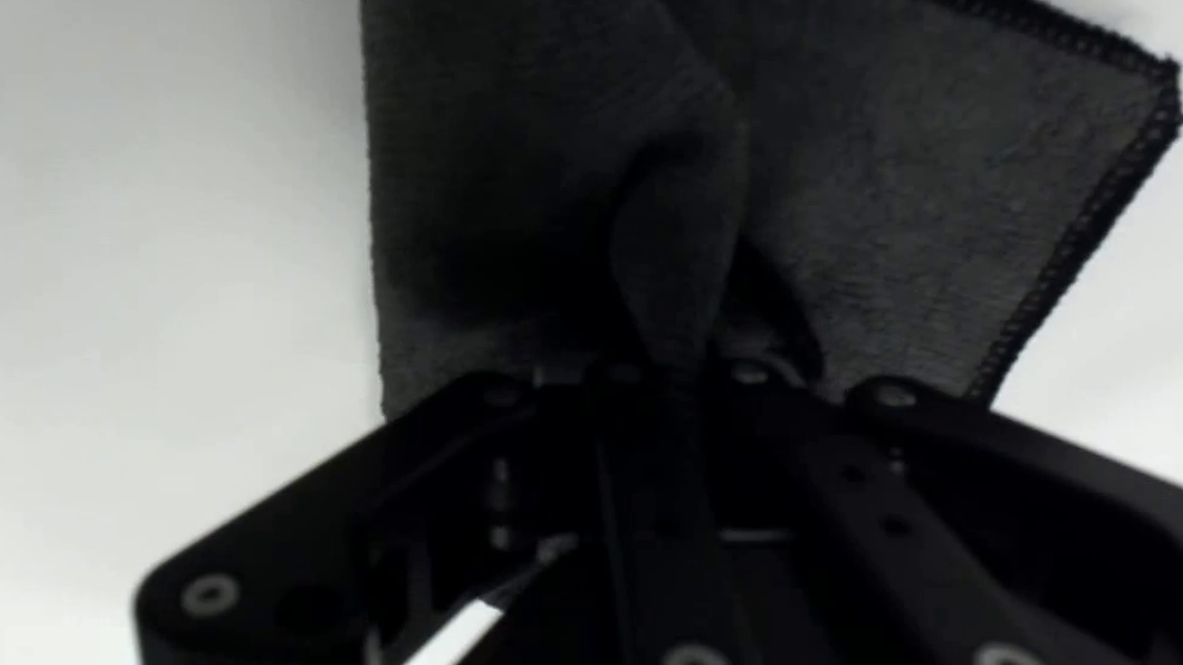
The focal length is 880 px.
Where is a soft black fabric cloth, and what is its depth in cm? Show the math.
Position in the image: (680, 80)
Opposite edges: (368, 108), (1176, 90)
Span in the image = sqrt((1176 - 368)**2 + (108 - 90)**2) = 808 px
Actual span ~ 14.5 cm
Distance = focal length * actual span / span in the image = 880 * 14.5 / 808 = 15.8 cm
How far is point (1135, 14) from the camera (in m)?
0.163
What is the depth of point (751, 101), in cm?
16.1
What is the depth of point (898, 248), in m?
0.166
